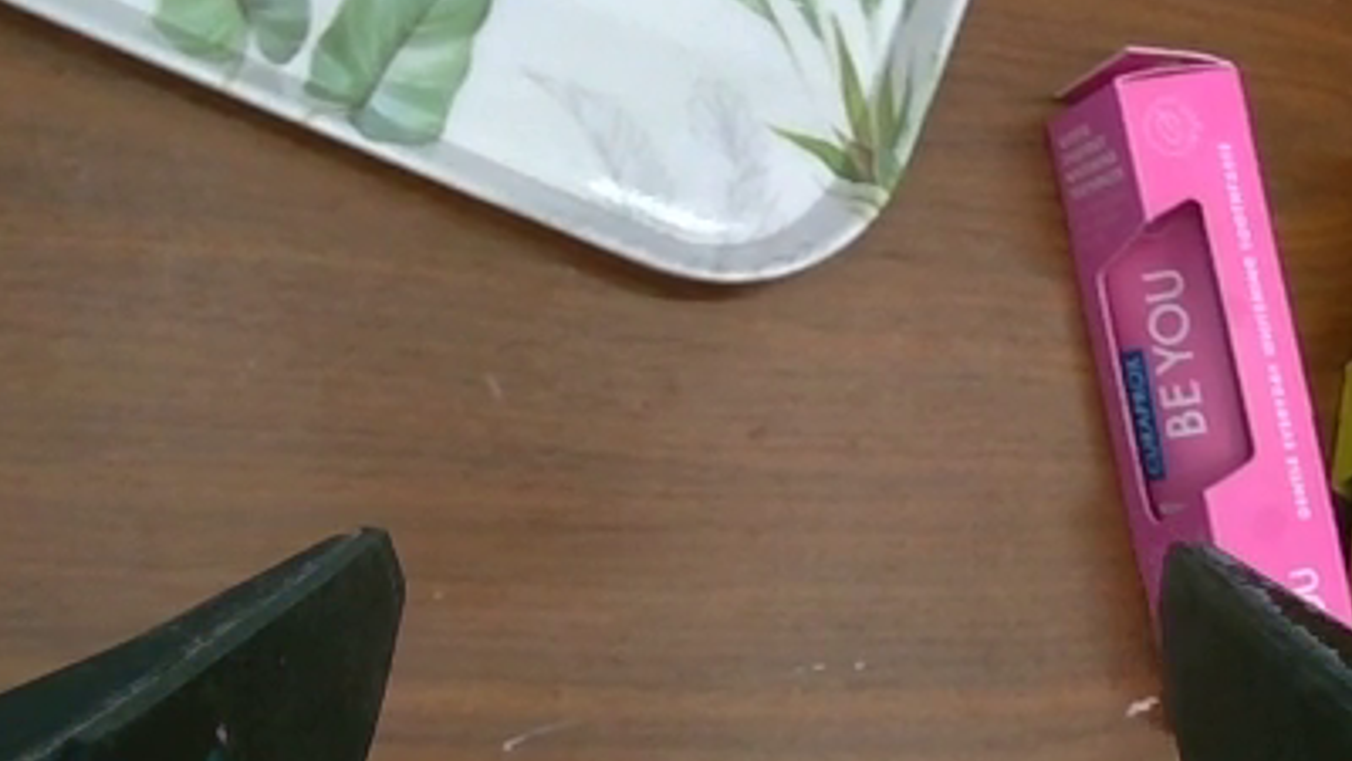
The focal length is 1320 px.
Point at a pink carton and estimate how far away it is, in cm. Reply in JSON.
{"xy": [1150, 136], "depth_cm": 30.1}
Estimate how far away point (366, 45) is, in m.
0.285
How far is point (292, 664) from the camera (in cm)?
11.8
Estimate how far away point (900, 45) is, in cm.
31.8
